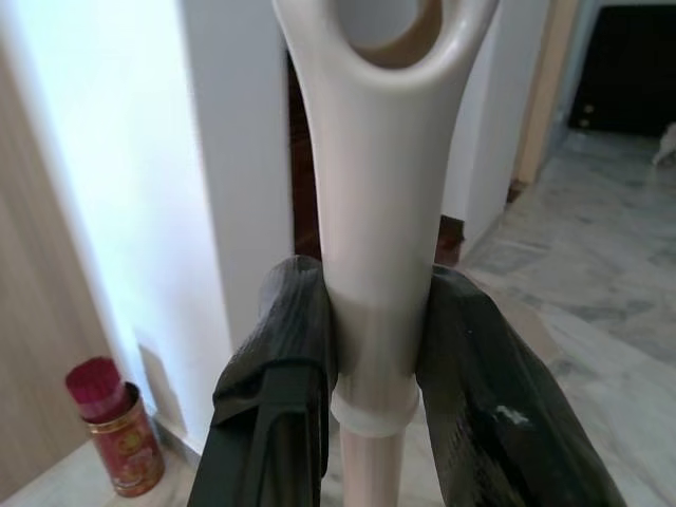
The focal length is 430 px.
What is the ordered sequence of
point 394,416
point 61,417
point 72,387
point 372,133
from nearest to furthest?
point 372,133 → point 394,416 → point 72,387 → point 61,417

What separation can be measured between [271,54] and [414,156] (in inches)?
19.43

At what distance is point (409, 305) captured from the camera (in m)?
0.080

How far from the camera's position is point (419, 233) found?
2.80 inches

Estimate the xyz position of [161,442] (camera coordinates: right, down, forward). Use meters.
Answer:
(-0.389, 0.409, 0.937)

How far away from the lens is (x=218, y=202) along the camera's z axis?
507 mm

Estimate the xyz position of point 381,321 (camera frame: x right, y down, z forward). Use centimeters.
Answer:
(0.8, 1.3, 8.0)

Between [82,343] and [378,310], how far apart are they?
1.016m

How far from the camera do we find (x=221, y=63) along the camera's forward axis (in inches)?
17.72

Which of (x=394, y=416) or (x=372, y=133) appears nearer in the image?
(x=372, y=133)

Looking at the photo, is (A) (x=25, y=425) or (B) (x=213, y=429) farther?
(A) (x=25, y=425)

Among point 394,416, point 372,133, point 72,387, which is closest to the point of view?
point 372,133

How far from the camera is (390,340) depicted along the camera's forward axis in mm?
84

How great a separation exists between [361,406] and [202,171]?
1.409 ft

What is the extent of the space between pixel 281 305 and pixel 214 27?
0.439 m

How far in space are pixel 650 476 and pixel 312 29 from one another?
3.827 ft

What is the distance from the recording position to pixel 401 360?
0.089m

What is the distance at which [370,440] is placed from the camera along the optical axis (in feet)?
0.356

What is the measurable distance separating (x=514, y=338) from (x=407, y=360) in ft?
0.087

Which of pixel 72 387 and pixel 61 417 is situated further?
pixel 61 417

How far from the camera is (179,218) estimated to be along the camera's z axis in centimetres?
54.8

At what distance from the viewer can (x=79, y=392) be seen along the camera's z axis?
0.749 m

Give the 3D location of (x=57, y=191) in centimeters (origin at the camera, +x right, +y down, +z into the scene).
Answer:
(-51.2, -11.3, 78.1)
